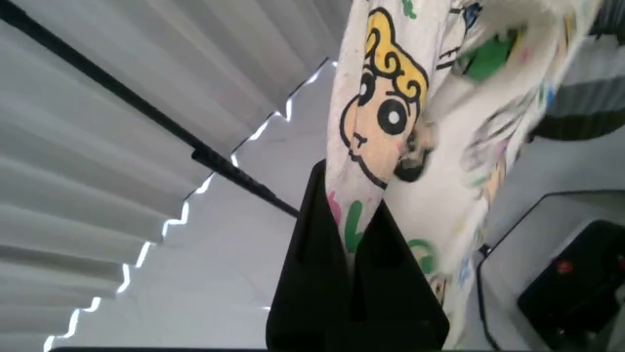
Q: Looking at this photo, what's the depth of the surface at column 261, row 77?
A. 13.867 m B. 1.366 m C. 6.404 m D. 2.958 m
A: B
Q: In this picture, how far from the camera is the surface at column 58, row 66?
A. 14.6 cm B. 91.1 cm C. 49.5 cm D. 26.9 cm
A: B
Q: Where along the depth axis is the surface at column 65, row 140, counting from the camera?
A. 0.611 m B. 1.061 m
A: B
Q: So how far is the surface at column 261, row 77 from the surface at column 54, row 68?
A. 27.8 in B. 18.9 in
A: A
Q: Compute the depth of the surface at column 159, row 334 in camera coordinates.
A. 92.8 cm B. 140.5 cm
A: B
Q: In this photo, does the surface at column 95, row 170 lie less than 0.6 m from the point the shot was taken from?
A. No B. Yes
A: A
